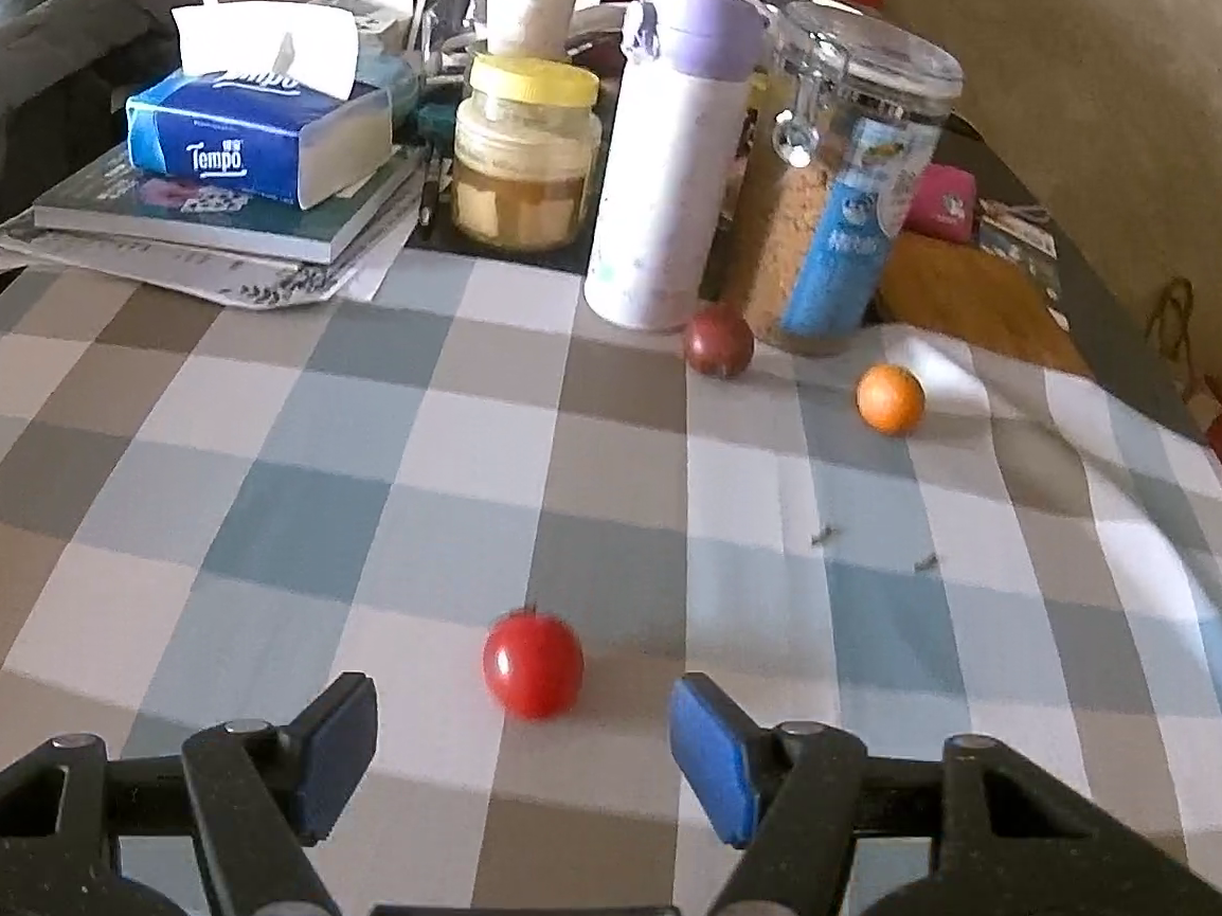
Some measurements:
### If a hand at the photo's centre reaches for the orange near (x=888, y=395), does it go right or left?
Right.

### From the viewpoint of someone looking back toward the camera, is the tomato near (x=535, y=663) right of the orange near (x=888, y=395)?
Yes.

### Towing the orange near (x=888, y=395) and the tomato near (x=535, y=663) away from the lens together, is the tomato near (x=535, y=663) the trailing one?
Yes.

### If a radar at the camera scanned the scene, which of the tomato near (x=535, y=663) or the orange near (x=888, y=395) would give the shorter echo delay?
The tomato.

